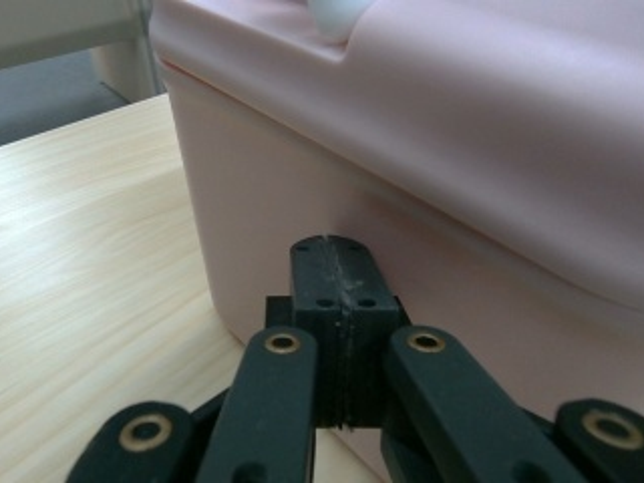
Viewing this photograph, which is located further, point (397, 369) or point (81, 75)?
point (81, 75)

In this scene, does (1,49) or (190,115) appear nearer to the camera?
(190,115)

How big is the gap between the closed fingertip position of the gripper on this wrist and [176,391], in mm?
107

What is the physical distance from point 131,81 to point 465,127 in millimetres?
1797

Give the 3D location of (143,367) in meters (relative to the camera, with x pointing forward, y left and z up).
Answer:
(0.186, 0.078, -0.055)

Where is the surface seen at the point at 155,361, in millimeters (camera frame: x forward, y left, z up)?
(188, 74, -53)

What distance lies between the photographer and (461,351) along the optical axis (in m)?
0.069

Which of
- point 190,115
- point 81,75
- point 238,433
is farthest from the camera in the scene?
point 81,75

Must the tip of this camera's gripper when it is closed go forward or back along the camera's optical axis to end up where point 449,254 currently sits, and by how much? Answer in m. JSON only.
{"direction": "back", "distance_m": 0.027}

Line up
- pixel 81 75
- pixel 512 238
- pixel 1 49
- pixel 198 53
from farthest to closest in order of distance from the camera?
pixel 81 75 > pixel 1 49 > pixel 198 53 > pixel 512 238

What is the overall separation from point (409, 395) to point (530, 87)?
4.8cm

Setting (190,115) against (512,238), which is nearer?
(512,238)

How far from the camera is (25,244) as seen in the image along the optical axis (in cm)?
23.6

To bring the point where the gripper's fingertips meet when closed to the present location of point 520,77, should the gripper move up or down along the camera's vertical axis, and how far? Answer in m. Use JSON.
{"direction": "up", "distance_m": 0.031}

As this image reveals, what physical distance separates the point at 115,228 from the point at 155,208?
0.028 metres

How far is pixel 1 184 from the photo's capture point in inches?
10.84

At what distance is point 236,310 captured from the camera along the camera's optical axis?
0.191 meters

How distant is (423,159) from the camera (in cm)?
7.8

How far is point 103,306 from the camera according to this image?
0.208 meters

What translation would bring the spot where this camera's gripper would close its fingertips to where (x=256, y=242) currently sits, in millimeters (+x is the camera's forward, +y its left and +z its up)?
(41, 26, 6)

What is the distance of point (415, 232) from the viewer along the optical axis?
89mm

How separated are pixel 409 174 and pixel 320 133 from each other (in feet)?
0.068

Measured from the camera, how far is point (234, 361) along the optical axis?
0.632 feet

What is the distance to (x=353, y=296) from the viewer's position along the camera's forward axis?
83 millimetres

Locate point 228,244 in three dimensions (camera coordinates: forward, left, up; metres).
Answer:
(0.169, 0.037, -0.001)

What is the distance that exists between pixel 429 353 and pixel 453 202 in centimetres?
2.6
